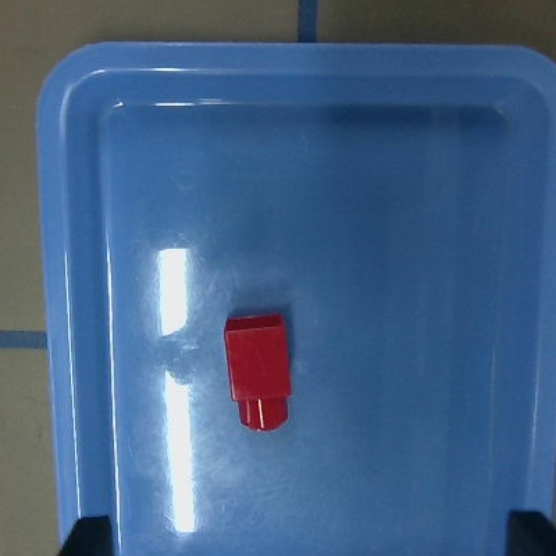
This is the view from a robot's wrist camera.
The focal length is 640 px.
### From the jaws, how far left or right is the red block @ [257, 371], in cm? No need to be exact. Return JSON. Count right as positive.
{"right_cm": -1}

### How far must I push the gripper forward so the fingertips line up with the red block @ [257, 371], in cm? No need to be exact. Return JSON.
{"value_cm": 16}

